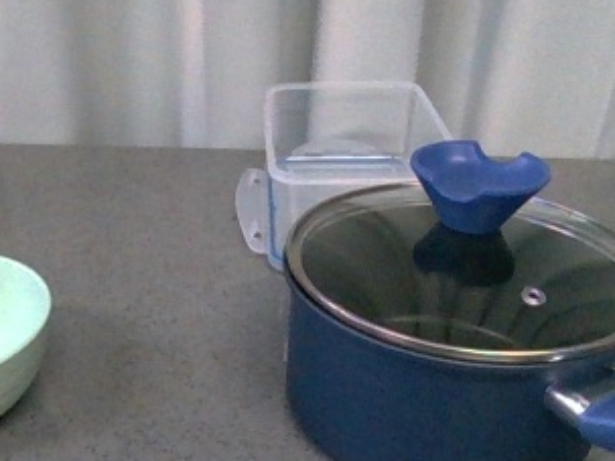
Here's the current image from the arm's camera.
Operator: Is the navy pot seen at (459, 376) nearer the camera than the point at (86, 380), or is it the reverse?
A: the navy pot seen at (459, 376) B: the point at (86, 380)
Robot: A
Operator: Is the point at (555, 141) nearer the camera than the point at (112, 348), or is it the reverse?
A: the point at (555, 141) B: the point at (112, 348)
Robot: B
Operator: does the point at (232, 1) exceed 300 millimetres in distance from the camera
A: No B: Yes
Robot: B
Operator: how far away is the navy pot seen at (459, 376) from the point at (473, 116)
A: 848 millimetres B: 512 millimetres
Robot: B
Operator: Tell me how far it is between the point at (555, 141) and the point at (86, 380).
A: 193 millimetres B: 321 millimetres C: 534 millimetres
Robot: C
